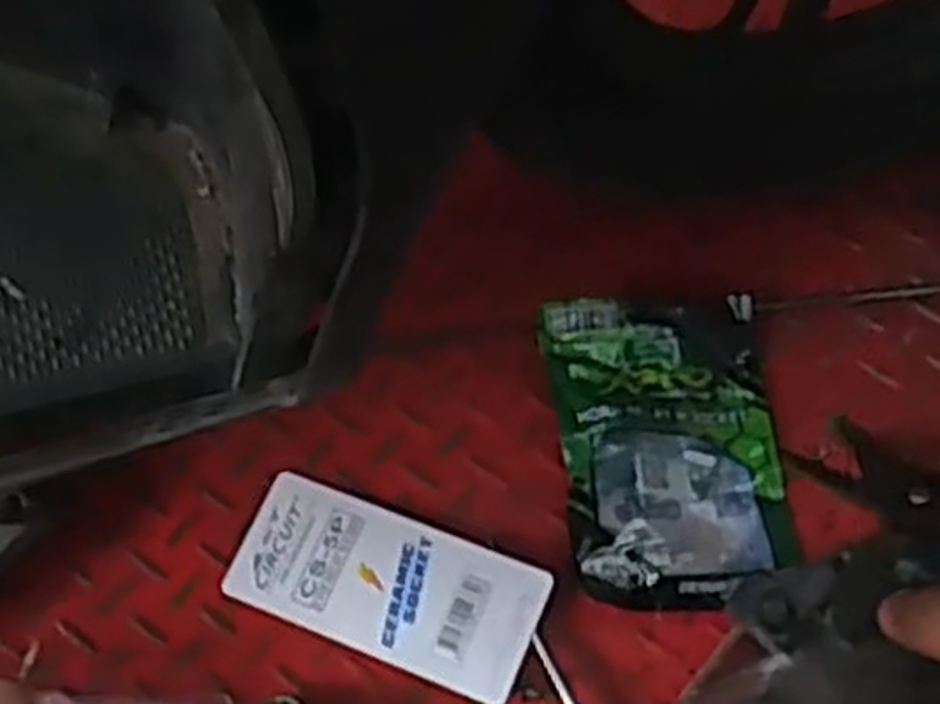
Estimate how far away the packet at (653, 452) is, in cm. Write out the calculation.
Opposite edges: (645, 299), (696, 610)
Actual size ≈ 15.4 cm
Size in the image = √((696 − 645)² + (610 − 299)²) = 315 px
Focal length ≈ 1220 px
Depth = focal length × actual size / size in the image = 1220 × 15.4 / 315 = 59.6 cm
